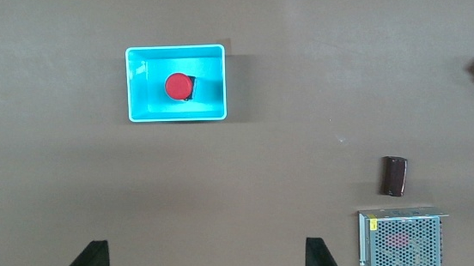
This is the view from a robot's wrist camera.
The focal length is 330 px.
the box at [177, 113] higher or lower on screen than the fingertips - higher
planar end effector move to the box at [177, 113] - 7.7 centimetres to the left / 4.1 centimetres up
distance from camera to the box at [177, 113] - 54.6 centimetres
